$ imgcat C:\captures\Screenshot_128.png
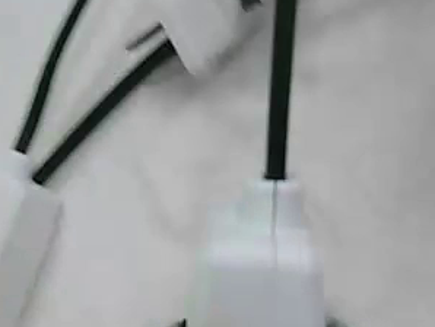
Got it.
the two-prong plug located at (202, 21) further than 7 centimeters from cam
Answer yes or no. Yes.
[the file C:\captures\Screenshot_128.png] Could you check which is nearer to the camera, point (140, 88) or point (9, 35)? point (140, 88)
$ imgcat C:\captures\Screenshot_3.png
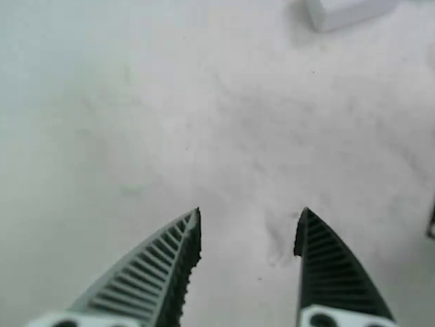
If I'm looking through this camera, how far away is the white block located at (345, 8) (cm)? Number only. 16.6
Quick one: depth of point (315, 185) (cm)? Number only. 17.1
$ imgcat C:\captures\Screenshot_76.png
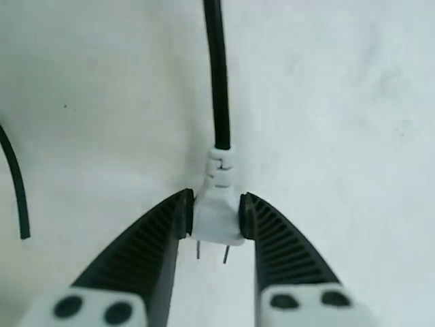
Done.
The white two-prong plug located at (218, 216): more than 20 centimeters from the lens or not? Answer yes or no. No.
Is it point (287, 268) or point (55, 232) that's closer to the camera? point (287, 268)
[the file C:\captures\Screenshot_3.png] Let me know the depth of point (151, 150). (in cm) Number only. 19.2
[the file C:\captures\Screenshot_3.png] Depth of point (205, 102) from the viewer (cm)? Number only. 19.1
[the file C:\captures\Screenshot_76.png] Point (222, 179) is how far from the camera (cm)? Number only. 12.0
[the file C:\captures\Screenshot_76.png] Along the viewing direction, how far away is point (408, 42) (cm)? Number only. 10.2
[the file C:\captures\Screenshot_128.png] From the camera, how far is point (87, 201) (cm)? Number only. 19.4
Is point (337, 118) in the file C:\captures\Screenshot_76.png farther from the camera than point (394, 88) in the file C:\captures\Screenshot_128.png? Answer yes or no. No.
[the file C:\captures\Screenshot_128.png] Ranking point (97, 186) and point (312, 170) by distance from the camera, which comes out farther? point (97, 186)
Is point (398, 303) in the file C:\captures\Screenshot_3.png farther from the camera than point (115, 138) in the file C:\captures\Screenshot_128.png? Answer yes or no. No.
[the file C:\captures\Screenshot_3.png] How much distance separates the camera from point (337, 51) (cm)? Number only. 18.1
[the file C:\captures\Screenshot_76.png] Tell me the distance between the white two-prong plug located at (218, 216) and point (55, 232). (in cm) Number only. 8.0
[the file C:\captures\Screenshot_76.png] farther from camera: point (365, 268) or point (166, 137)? point (365, 268)
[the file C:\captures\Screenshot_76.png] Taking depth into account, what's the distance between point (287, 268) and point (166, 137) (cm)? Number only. 6.6
